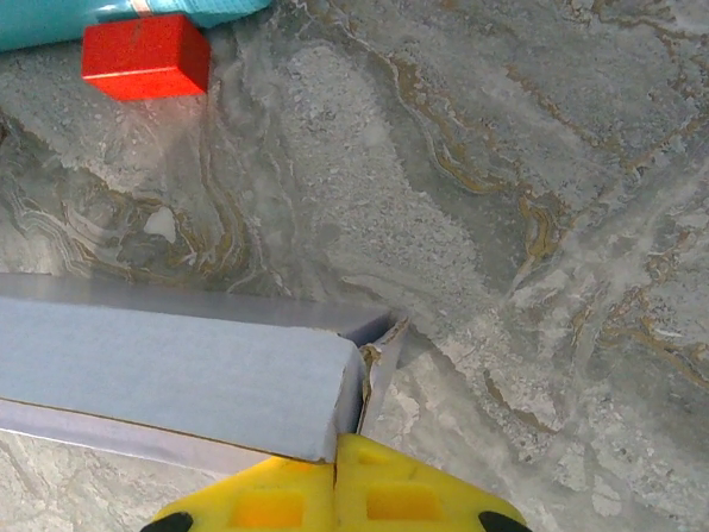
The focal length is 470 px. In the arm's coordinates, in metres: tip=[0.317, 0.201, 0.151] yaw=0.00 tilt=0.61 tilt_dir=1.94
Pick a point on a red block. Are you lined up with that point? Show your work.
Red block: at (144, 58)
Going straight down, the gripper lands at: (402, 391)
Error right in the image ≈ -0.121 m
Error up in the image ≈ 0.170 m
Image right, in the arm's axes = (cos(yaw), sin(yaw)) = (cos(0.00), sin(0.00)) = (1.000, 0.000)
Image up, in the arm's axes = (-sin(yaw), cos(yaw)) = (0.000, 1.000)
Move = error right × image right + error up × image up = -0.121 × (1.000, 0.000) + 0.170 × (0.000, 1.000) = (-0.121, 0.170) m
New position = tip + move = (0.317, 0.201) + (-0.121, 0.170) = (0.196, 0.371) m
Distance to move = √((-0.121)² + 0.170²) = 0.209 m
Lined up (within 0.02 m)? 0.209 ≥ 0.02, so no
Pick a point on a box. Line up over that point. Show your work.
Box: at (211, 381)
Going straight down, the gripper lands at: (402, 391)
Error right in the image ≈ -0.021 m
Error up in the image ≈ 0.017 m
Image right, in the arm's axes = (cos(yaw), sin(yaw)) = (cos(0.00), sin(0.00)) = (1.000, 0.000)
Image up, in the arm's axes = (-sin(yaw), cos(yaw)) = (0.000, 1.000)
Move = error right × image right + error up × image up = -0.021 × (1.000, 0.000) + 0.017 × (0.000, 1.000) = (-0.021, 0.017) m
New position = tip + move = (0.317, 0.201) + (-0.021, 0.017) = (0.296, 0.218) m
Distance to move = √((-0.021)² + 0.017²) = 0.027 m
Lined up before the move (within 0.02 m)? 0.027 ≥ 0.02, so no
